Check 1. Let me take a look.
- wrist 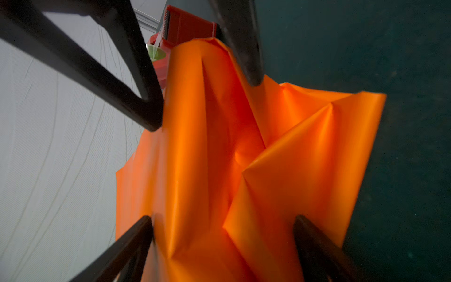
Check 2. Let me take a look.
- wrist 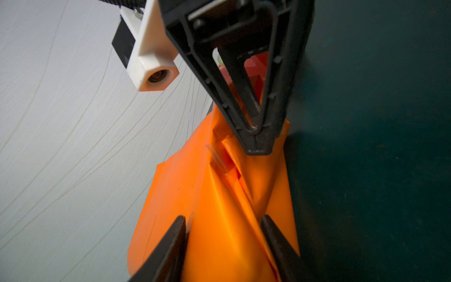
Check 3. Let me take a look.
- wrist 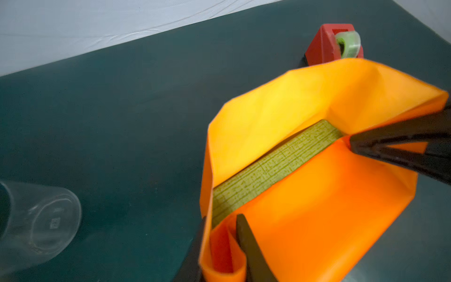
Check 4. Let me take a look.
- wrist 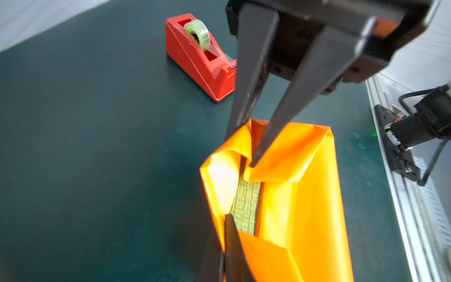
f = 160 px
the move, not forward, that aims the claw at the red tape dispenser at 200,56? Left 1.5 in, up 3.3 in.
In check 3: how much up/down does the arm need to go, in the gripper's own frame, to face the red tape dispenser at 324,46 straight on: Up 3.8 in.
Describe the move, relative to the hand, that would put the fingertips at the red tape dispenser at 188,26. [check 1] Left 1.6 in, up 4.4 in, forward 5.8 in.
